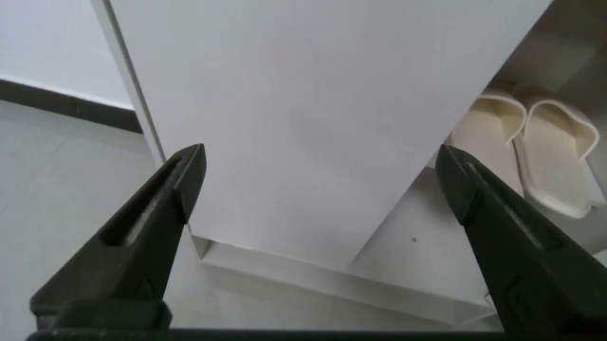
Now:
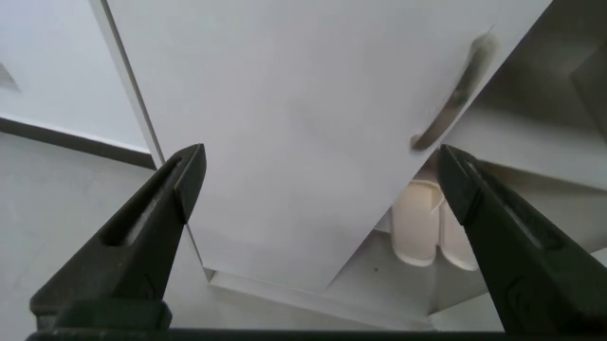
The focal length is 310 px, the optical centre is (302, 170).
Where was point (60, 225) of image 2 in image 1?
[22, 194]
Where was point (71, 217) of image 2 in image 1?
[36, 184]
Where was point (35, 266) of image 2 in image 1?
out of view
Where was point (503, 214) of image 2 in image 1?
on the gripper
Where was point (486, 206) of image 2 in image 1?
on the gripper
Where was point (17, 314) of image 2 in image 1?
out of view
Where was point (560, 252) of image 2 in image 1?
on the gripper
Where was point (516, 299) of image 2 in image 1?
on the gripper
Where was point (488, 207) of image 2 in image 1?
on the gripper
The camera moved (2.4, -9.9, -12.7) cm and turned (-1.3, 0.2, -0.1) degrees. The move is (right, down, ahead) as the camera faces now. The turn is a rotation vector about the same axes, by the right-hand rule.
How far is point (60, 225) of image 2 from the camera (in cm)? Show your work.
Same point in image 1: (22, 194)
Lens distortion: small
Without the rotation = (22, 194) rotated by (1.3, -0.2, 0.1) degrees = (20, 187)
Parallax in x = 20 - 60 = -40 px
Pixels from centre = 20 - 302 = -282 px
Depth = (focal length * move right - pixels from centre * move ahead) / parallax = (310 * 2.4 - (-282) * (-12.7)) / (-40) = (744 - 3581.4) / (-40) = -2837.4 / (-40) = 70.9 cm
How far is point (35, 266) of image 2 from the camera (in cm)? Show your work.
Same point in image 1: out of view, so can't triangulate
Estimated depth: about 67.2 cm
